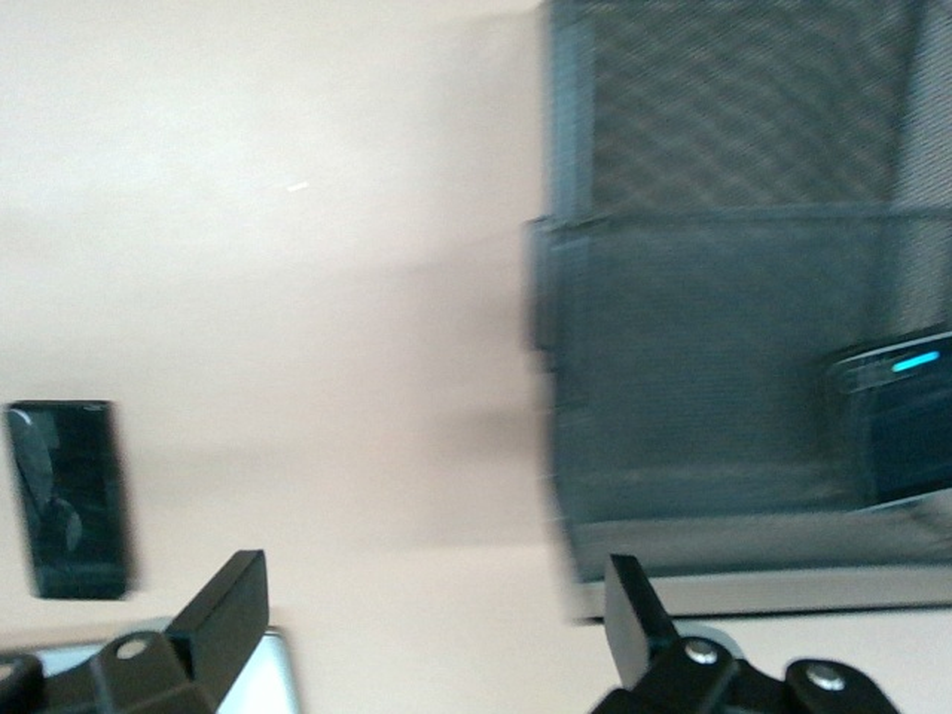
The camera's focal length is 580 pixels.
Along where the gripper points, the separation between its tips and the black phone near x=61, y=439 is 256 millimeters.
Horizontally, the black phone near x=61, y=439 is offset from the gripper to the left.
